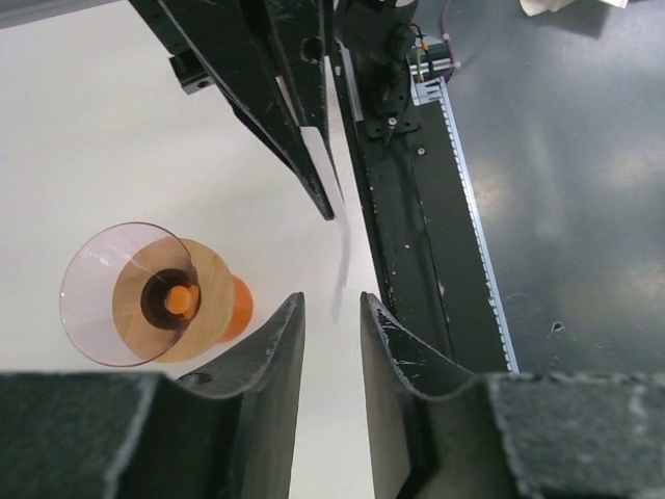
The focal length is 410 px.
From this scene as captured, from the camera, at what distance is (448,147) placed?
0.536m

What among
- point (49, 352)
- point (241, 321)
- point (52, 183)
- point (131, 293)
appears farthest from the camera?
point (52, 183)

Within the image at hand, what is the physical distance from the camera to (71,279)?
32.9 cm

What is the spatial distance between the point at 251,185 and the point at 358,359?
26.9cm

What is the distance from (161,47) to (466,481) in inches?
28.22

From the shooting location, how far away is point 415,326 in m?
0.497

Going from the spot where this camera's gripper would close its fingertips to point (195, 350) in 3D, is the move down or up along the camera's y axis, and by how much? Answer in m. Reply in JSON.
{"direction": "down", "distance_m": 0.074}

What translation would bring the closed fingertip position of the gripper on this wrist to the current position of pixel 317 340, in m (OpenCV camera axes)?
(-0.022, 0.092, 0.357)

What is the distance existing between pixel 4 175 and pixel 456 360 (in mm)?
685

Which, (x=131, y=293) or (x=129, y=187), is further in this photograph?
(x=129, y=187)

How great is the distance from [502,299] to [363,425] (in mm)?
227

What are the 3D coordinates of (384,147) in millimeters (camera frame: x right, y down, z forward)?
(65, -141, 543)

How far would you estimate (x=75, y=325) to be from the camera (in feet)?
1.066

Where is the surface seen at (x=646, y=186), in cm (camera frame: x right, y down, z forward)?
(39.0, -8.3, 50.4)

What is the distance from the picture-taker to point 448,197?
523 millimetres

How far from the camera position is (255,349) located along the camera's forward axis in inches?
3.63

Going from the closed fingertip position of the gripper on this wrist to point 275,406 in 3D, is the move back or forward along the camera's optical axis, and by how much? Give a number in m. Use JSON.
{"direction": "back", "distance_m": 0.069}

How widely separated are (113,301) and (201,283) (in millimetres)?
85

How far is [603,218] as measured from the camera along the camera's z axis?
50.2cm

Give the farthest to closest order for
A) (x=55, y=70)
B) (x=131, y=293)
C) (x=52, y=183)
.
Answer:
1. (x=55, y=70)
2. (x=52, y=183)
3. (x=131, y=293)

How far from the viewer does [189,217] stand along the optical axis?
552 millimetres

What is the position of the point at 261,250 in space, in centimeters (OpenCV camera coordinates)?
(-9.8, -0.3, 53.4)

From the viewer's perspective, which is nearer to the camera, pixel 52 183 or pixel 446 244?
pixel 446 244

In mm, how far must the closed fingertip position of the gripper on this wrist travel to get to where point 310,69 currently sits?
88

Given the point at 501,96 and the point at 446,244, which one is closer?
the point at 446,244

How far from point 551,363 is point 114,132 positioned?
0.663 m

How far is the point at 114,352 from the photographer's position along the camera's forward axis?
34.1 cm
